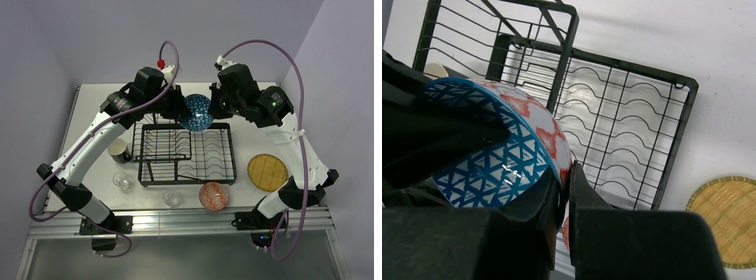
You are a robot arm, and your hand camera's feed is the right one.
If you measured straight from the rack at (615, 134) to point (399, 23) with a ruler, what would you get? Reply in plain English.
The vector from the rack at (615, 134) to point (399, 23) has a length of 64.0cm.
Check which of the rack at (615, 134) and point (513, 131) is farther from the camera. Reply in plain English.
Of the rack at (615, 134) and point (513, 131), the more distant from the viewpoint is the rack at (615, 134).
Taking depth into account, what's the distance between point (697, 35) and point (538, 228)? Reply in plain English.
Going straight from point (697, 35) to point (538, 228) covers 52.6cm.
